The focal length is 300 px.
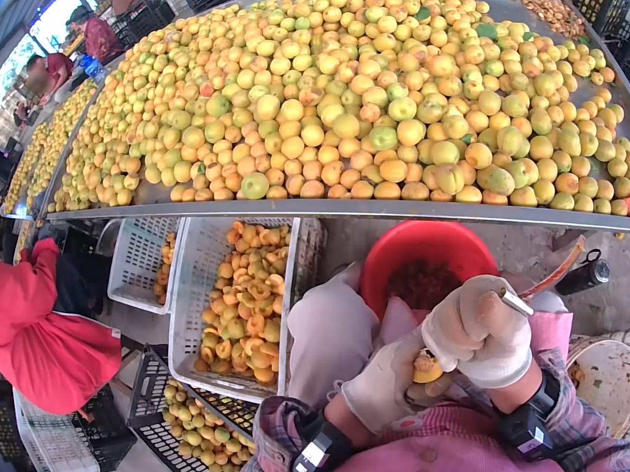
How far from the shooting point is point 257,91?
23.25 inches

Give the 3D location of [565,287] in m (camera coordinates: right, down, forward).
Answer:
(0.723, 0.153, 0.619)

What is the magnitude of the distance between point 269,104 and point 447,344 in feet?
1.76

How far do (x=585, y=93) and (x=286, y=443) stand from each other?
0.99 meters

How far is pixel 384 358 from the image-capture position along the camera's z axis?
26.6 centimetres

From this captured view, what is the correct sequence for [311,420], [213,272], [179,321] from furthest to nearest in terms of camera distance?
[213,272] → [179,321] → [311,420]

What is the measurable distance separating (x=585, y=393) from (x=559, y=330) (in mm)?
561

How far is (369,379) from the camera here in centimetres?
26.6

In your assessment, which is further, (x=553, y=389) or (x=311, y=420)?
(x=311, y=420)

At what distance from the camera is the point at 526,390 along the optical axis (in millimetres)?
189

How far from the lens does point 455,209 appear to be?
0.41 meters

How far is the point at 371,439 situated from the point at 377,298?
39.5cm

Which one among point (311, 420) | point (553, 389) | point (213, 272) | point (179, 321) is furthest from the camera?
point (213, 272)

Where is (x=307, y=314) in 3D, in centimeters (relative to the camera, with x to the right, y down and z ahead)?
(-1.2, 10.9, 40.5)

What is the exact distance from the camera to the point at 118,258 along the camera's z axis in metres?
0.87

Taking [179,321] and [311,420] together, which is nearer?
[311,420]

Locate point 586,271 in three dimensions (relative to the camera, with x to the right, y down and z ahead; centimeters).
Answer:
(67.7, 8.9, 50.3)

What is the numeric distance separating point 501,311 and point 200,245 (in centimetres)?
81.6

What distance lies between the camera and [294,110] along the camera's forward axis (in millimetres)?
541

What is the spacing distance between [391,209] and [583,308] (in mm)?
776

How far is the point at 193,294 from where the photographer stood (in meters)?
0.79

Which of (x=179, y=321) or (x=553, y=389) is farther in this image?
(x=179, y=321)

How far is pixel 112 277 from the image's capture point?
2.773 ft
